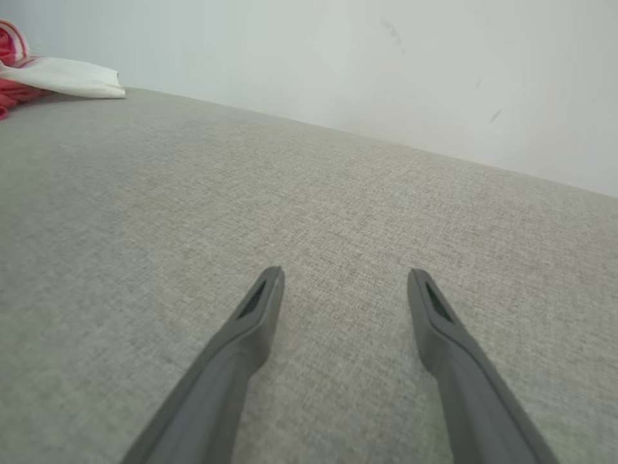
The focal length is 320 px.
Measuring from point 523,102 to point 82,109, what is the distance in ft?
1.674

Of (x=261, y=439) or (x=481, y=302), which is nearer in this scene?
(x=261, y=439)

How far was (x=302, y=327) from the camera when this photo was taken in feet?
0.350

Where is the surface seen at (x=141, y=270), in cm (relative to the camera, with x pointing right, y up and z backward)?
(-6.8, -1.6, -13.8)

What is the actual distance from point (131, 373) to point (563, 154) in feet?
1.573

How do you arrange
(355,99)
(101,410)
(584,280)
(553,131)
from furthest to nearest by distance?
(355,99)
(553,131)
(584,280)
(101,410)

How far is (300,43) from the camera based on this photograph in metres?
0.508

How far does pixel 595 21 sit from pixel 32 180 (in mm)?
518

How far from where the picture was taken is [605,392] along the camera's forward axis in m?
0.078

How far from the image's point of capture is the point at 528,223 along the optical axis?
15.0 cm

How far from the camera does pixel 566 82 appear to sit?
335mm

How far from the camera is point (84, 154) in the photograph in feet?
0.859

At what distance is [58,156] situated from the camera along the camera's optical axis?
0.859ft

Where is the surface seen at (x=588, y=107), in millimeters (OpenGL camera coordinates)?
(320, 146, -332)

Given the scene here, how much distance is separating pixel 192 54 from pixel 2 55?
32.2cm

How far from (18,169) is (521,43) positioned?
1.605ft

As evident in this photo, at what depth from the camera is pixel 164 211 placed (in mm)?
179

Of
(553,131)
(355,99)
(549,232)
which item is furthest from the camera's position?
(355,99)

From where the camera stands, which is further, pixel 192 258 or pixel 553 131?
pixel 553 131

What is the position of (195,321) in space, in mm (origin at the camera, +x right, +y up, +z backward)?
(-39, -31, -113)

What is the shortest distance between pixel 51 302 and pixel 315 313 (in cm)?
10.2

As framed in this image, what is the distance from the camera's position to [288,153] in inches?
9.61

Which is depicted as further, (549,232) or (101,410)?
(549,232)
